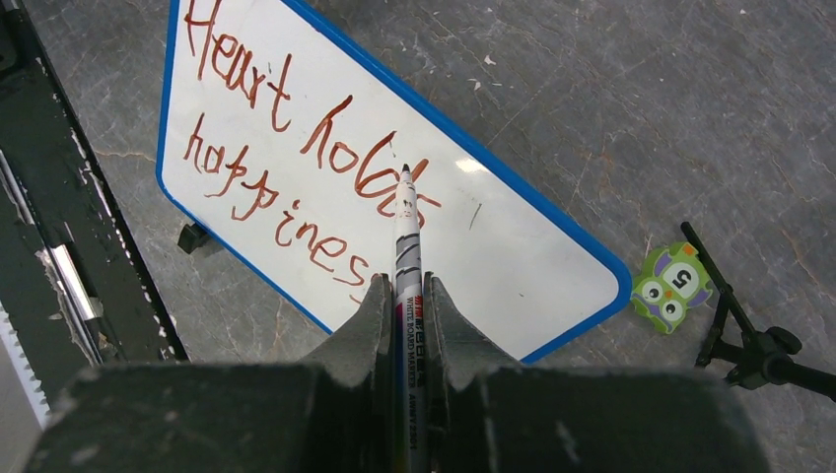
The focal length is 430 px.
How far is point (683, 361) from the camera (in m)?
0.370
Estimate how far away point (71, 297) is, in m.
0.365
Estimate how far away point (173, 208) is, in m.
0.369
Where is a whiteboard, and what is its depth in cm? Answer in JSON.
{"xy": [294, 125], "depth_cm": 25.0}
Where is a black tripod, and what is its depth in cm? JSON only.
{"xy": [764, 367], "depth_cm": 29.6}
